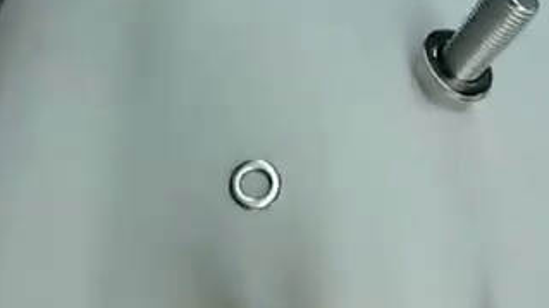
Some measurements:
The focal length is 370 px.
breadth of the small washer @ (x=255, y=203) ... 0.7 in
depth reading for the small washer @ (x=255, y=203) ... 5.2 in
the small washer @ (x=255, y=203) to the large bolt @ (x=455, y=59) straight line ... 3.8 in
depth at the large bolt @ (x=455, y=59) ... 4.8 in
